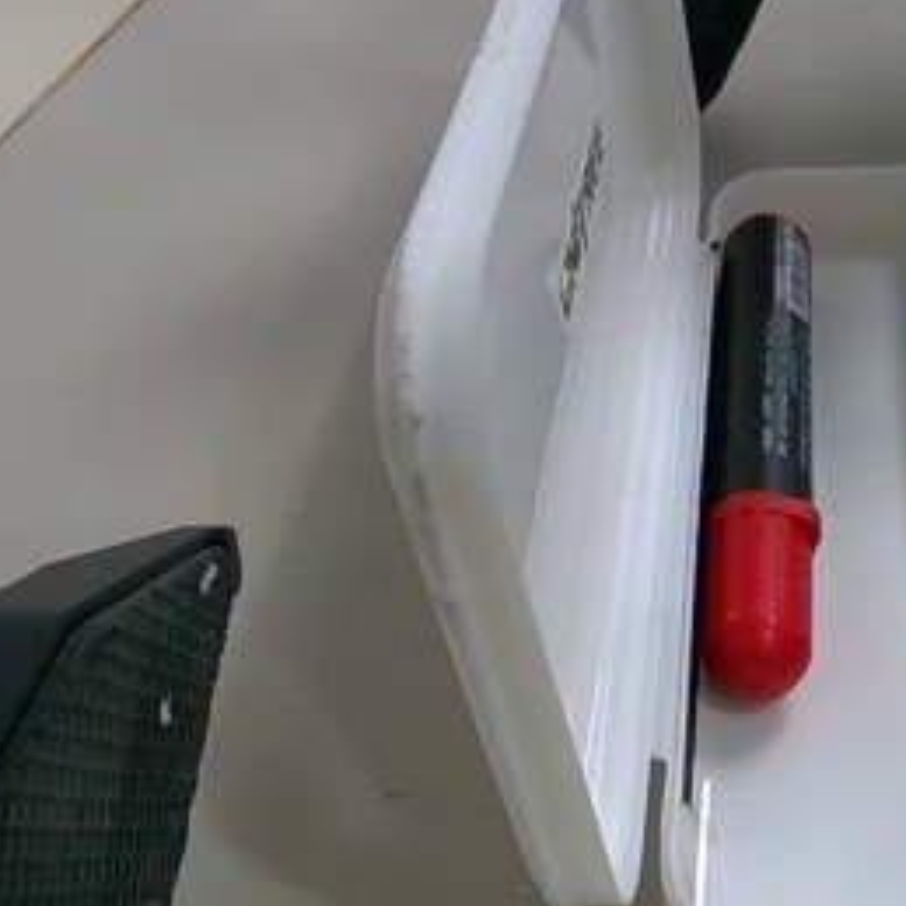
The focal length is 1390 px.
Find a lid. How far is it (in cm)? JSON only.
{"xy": [519, 540], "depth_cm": 12.3}
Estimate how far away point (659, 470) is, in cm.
20.2
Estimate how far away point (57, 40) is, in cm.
42.1
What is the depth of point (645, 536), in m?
0.189
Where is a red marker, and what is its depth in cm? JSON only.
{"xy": [767, 526], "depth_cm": 20.5}
